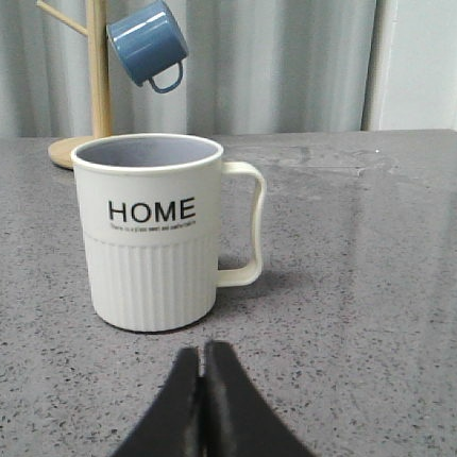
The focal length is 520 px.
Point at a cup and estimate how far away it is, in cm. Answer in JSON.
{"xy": [150, 230], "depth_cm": 26.8}
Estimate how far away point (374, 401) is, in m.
0.244
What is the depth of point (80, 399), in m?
0.245
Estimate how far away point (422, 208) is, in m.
0.481
